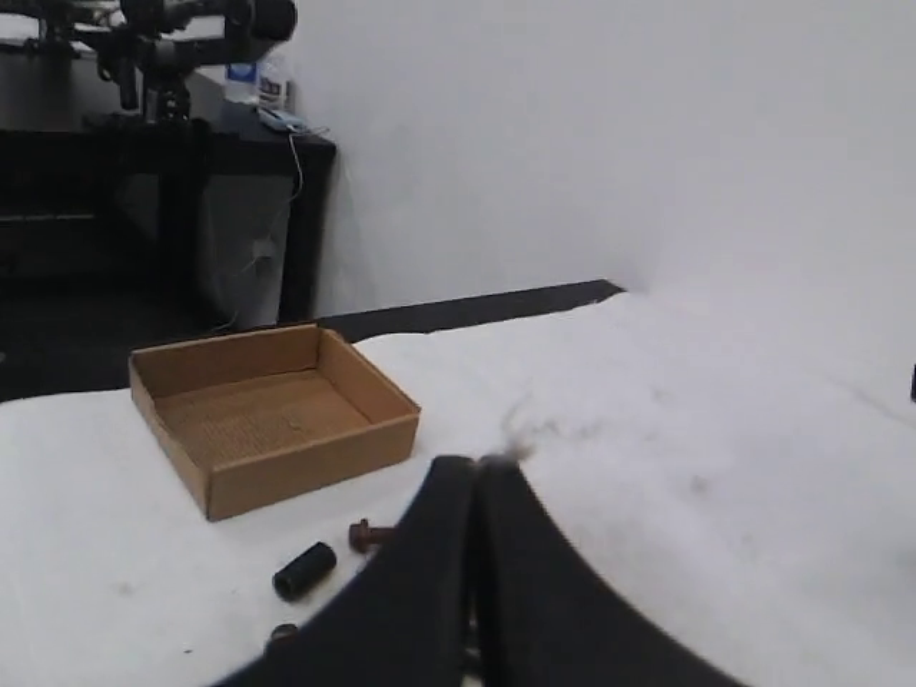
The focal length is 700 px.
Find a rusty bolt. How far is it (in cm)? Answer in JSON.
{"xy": [364, 537], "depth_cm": 42.5}
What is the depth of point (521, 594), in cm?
7.7
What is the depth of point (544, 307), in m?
0.828
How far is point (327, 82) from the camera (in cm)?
142.6
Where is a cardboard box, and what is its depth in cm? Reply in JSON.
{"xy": [268, 415], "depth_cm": 52.4}
